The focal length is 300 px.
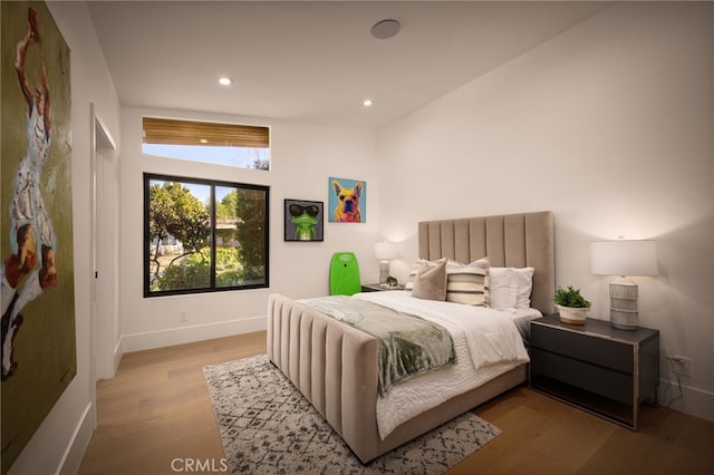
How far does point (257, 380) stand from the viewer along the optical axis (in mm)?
2598

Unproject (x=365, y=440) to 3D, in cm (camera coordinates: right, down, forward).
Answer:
(4, 106, 158)

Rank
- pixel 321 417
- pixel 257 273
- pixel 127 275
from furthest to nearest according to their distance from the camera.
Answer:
1. pixel 257 273
2. pixel 127 275
3. pixel 321 417

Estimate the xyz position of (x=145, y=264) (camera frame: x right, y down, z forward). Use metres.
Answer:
(-2.42, 0.31, 3.48)

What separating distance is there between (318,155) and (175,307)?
273 centimetres

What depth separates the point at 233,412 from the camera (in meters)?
2.13

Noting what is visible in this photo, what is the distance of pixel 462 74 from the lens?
10.6 ft

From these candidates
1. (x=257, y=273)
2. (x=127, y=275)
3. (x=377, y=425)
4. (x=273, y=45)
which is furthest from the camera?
(x=257, y=273)

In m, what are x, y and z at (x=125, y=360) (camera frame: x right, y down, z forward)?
(-2.35, 1.25, 3.09)

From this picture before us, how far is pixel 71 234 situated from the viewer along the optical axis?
5.06ft

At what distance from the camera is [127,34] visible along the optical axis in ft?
7.72

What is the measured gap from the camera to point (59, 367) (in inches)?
53.5

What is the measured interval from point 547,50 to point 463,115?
950 mm

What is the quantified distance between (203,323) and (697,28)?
201 inches

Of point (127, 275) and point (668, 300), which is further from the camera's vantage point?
point (127, 275)

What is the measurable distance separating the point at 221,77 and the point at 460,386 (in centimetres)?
341

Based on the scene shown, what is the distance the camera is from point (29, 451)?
1120 millimetres

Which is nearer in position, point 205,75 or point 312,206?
point 205,75

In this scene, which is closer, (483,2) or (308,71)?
(483,2)

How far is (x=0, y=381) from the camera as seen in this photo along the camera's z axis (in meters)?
0.90

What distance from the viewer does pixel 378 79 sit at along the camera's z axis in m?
3.22

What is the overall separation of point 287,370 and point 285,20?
2.75 m

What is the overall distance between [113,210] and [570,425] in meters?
4.13
